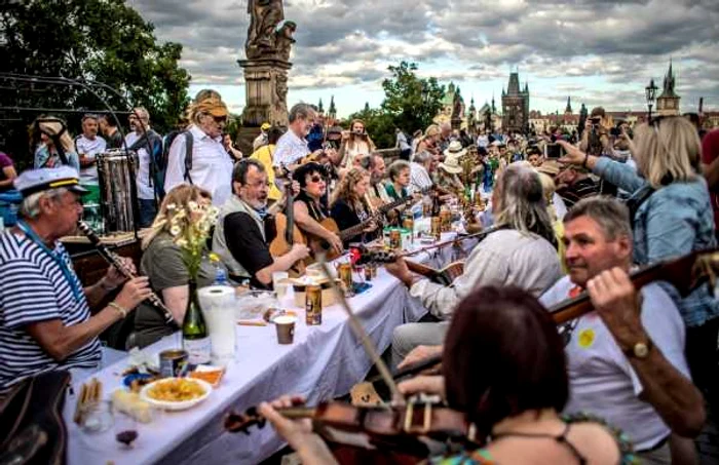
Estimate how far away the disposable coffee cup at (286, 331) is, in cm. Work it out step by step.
Edge pixels: (284, 314), (284, 344)
Actual size: about 14.9 cm
Size in the image = 344 - 314 = 30 px
Focal length: about 560 px
Depth = focal length * actual size / size in the image = 560 * 14.9 / 30 = 278.1 cm
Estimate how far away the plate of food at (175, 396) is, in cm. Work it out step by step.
Edge pixels: (139, 393), (210, 393)
Actual size: about 26.7 cm
Size in the image = 210 - 139 = 71 px
Depth = focal length * actual size / size in the image = 560 * 26.7 / 71 = 210.6 cm
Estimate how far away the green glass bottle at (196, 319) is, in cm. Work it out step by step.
Edge pixels: (190, 282), (206, 363)
Actual size: about 36.0 cm
Size in the image = sqrt((206 - 190)^2 + (363 - 282)^2) = 83 px
Depth = focal length * actual size / size in the image = 560 * 36.0 / 83 = 242.9 cm
